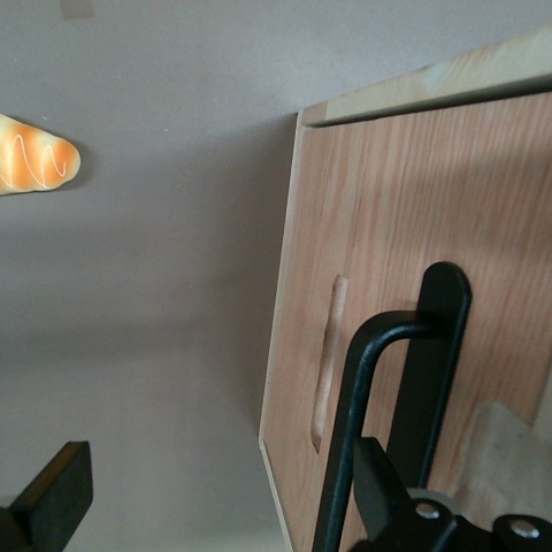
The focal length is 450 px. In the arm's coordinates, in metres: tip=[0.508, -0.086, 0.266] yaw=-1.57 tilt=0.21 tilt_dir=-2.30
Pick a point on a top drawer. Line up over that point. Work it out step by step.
Top drawer: pixel (434, 323)
Spot straight below the gripper: (193, 255)
Offset right in the picture ≈ 0.082 m
Offset up in the picture ≈ 0.033 m, after correcting for the viewing angle (in raw pixels, the point is below the landing spot)
Picture right, in the arm's axes = (cos(yaw), sin(yaw)) = (cos(-1.57), sin(-1.57)) = (0.001, -1.000)
Picture up, in the arm's axes = (-sin(yaw), cos(yaw)) = (1.000, 0.001)
Move = offset right · picture right + offset up · picture up = 0.082 · (0.001, -1.000) + 0.033 · (1.000, 0.001) = (0.033, -0.082) m
Goal = tip + move = (0.508, -0.086) + (0.033, -0.082) = (0.541, -0.168) m
Length of the move = √(0.033² + (-0.082)²) = 0.088 m
Already lined up (within 0.02 m)? 0.088 ≥ 0.02, so no
